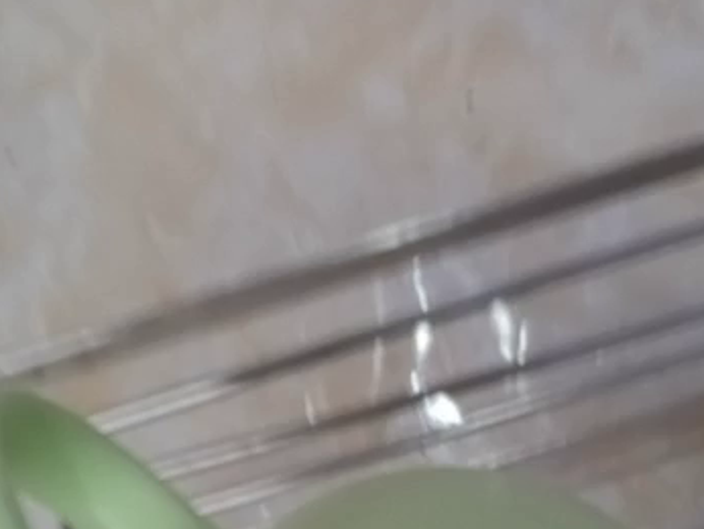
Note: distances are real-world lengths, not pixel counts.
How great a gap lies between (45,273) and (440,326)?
0.12 meters

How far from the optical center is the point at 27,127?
316 millimetres

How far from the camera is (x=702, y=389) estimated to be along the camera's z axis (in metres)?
0.26

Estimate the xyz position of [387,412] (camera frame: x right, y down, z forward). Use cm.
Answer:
(0.9, 3.9, 27.0)

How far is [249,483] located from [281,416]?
0.02 meters

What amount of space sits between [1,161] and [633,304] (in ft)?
0.64

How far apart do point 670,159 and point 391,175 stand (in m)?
0.08

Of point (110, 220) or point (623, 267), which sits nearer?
point (623, 267)

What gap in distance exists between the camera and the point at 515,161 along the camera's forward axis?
0.29 metres

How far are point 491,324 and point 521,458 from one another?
3.7 centimetres

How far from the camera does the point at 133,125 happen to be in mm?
310

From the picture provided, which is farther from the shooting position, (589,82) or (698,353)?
(589,82)

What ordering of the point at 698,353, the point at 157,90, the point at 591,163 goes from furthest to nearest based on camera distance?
the point at 157,90 → the point at 591,163 → the point at 698,353

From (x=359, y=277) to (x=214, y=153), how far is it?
5.9cm

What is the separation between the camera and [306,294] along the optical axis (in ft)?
0.93

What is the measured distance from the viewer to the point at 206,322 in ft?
0.94

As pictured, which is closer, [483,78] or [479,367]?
[479,367]

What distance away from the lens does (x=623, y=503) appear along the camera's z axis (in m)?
0.25

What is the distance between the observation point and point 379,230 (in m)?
0.29

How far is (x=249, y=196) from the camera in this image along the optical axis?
296 mm

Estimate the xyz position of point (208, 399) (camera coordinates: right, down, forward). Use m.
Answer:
(-0.039, 0.036, 0.279)

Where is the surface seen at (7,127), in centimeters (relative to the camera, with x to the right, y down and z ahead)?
(-10.8, -4.3, 31.8)

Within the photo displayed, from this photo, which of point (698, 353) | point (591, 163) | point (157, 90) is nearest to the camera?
point (698, 353)
